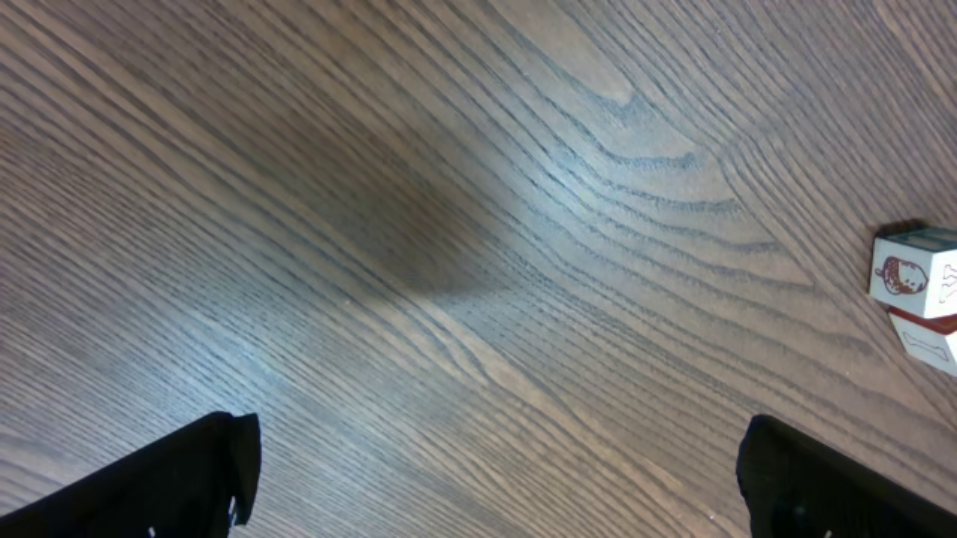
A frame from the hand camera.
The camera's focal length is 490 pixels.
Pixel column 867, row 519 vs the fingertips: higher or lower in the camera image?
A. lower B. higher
A
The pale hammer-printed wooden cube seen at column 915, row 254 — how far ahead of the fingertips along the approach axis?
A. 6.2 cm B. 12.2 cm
B
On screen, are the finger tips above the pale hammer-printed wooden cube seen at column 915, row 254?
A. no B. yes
A
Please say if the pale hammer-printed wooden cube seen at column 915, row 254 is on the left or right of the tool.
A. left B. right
B
